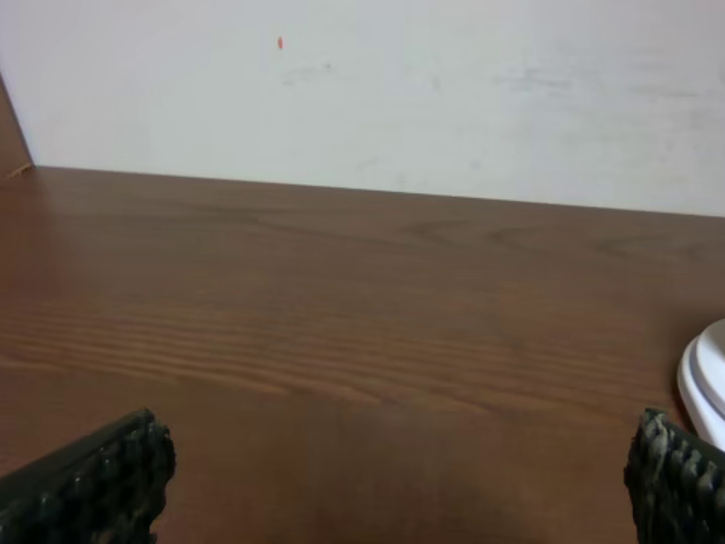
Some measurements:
what is distance of the spot at column 271, row 121 to the camera
(Unit: inches) Return JSON.
=> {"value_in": 23.4}
The spot at column 139, row 89 to the spot at column 271, row 121, how far in inches? Return JSON.
=> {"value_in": 6.2}
Tell me the distance between the camera and the spot at column 243, row 446. (Unit: inches) Return JSON.
=> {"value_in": 11.5}
What's nearer the camera in this picture, the spot at column 207, row 469 or the spot at column 683, row 464? Return JSON.
=> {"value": "spot at column 683, row 464"}
in the picture how much farther away the spot at column 222, row 266 is than the spot at column 663, row 426
(Unit: inches) Return JSON.
=> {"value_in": 14.8}
What's the distance from my viewpoint to the spot at column 139, row 89 in inches? Return JSON.
=> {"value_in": 23.7}
